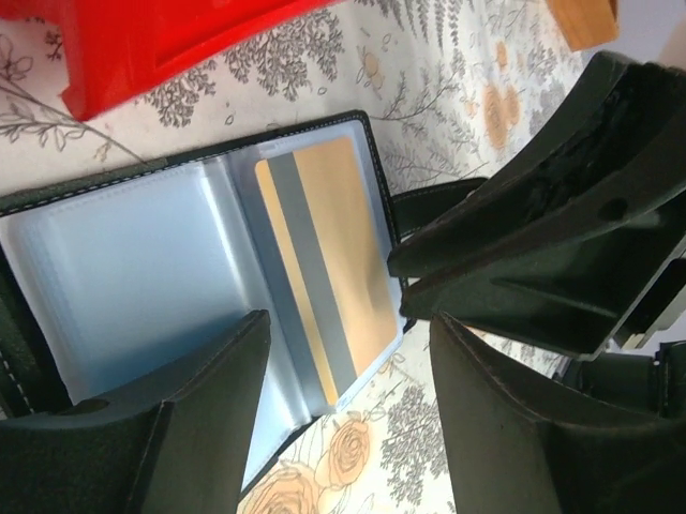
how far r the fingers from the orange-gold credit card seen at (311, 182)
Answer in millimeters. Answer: 48 millimeters.
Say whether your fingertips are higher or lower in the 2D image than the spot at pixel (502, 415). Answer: Higher.
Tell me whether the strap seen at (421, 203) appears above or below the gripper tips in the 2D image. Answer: Above.
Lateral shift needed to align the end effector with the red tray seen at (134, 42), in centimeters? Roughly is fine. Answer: Left 4 centimeters.
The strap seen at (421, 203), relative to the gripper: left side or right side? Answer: Right.
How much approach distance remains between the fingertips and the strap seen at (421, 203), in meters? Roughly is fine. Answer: 0.08 meters.
